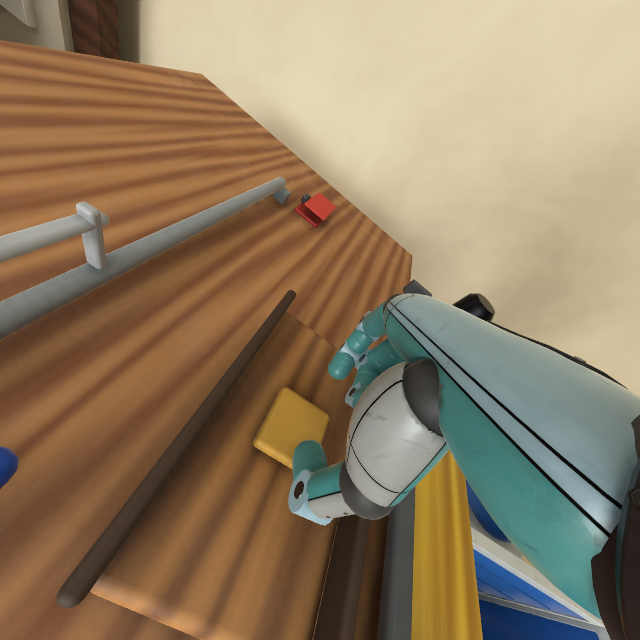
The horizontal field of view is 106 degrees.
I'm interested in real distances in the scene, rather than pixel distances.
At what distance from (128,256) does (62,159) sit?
0.586ft

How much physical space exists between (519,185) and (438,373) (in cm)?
99.4

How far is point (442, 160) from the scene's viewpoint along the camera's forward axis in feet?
2.531

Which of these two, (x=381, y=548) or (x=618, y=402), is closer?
(x=618, y=402)

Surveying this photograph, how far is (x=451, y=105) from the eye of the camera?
68.9 centimetres

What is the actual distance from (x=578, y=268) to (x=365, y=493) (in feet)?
3.877

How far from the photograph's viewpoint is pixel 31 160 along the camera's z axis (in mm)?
244

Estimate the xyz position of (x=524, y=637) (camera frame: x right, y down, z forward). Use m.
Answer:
(0.489, 0.760, 0.573)

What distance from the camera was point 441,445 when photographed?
0.260ft

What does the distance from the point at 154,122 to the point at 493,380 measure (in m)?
0.555

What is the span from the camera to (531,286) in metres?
0.921

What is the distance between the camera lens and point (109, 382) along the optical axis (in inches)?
7.27

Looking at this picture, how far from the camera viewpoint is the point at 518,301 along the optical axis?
0.972 meters

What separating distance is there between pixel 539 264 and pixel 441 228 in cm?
37.0

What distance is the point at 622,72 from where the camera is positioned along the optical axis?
56.7 cm

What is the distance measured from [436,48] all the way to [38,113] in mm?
870

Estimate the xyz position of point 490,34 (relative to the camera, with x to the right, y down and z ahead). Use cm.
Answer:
(42.1, -70.6, 59.2)

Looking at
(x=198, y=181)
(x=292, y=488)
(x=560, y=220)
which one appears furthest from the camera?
(x=560, y=220)

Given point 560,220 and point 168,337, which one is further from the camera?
point 560,220

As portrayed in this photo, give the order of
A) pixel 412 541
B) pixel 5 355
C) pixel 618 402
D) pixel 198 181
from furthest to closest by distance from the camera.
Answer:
pixel 198 181
pixel 412 541
pixel 5 355
pixel 618 402

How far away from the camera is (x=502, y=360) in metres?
0.065

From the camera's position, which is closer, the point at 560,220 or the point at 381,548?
the point at 381,548

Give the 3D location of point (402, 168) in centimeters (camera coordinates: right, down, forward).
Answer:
(28.2, -51.7, 81.8)
